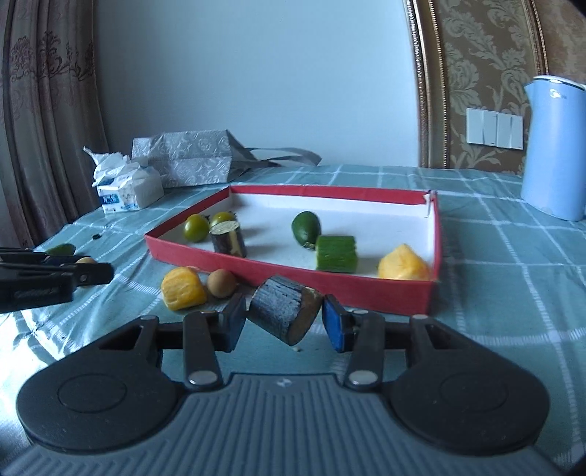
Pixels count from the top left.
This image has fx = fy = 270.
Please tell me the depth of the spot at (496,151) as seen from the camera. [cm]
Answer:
It's about 51.2 cm away.
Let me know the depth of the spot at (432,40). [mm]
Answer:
Approximately 450 mm.
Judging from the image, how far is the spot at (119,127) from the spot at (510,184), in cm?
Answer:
135.7 cm or so.
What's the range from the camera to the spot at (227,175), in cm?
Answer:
The camera is 55.4 cm from the spot at (227,175).
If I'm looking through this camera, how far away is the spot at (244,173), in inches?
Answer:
It's 24.8 in away.
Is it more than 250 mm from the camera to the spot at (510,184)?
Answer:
Yes
